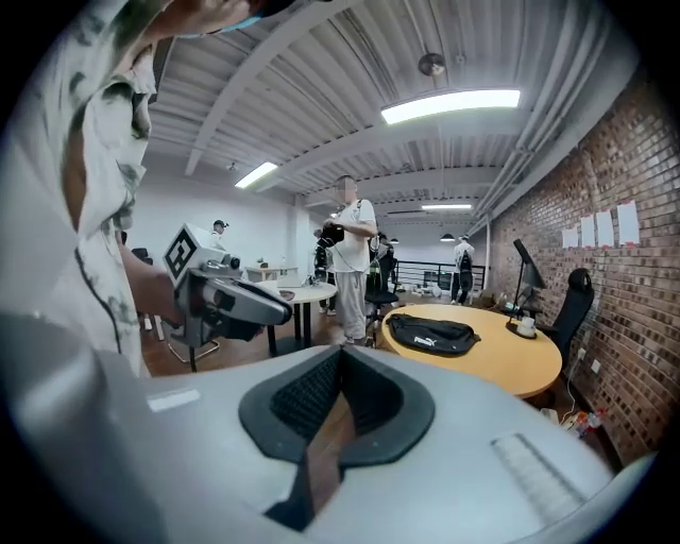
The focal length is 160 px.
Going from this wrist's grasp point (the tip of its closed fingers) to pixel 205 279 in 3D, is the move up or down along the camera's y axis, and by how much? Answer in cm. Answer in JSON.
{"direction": "up", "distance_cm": 3.8}

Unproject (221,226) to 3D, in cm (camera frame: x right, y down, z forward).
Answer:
(-233.2, -79.6, 266.9)

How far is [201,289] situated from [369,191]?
159.91 inches

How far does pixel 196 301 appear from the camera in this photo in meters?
0.150

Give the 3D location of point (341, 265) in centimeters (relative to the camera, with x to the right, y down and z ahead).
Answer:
(0.5, -2.3, 148.6)

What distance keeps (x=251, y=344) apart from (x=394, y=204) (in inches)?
206.85

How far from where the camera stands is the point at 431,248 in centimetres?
505.5

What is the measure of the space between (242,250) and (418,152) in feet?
13.714

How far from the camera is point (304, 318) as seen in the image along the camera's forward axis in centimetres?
156.7

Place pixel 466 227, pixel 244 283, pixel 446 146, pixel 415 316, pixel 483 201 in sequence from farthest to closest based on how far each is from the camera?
pixel 466 227 > pixel 483 201 > pixel 446 146 > pixel 415 316 > pixel 244 283

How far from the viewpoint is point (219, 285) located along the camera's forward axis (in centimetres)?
15.7

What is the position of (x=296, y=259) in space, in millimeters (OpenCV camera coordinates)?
(-1278, -226, 4561)

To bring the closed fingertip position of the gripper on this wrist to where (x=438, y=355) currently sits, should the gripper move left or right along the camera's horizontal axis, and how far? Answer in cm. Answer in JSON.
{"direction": "right", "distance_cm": 38.2}

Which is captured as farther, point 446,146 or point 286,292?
point 446,146

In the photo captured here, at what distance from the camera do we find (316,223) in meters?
4.975

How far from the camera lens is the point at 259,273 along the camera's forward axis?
329.9cm

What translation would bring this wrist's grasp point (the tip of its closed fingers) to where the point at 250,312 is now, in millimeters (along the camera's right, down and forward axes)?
(-93, -3, 54)

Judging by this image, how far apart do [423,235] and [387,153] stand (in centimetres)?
344.2

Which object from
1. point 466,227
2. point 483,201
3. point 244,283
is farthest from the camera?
point 466,227

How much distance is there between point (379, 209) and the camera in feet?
17.023

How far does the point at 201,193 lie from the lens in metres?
2.530

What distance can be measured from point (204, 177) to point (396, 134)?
3.687 metres

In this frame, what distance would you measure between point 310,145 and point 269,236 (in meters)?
2.508

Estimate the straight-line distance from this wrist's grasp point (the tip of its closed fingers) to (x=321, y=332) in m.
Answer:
2.327

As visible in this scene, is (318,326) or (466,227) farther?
(466,227)

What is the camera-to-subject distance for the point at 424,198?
4337 mm

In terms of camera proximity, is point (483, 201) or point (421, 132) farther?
point (483, 201)
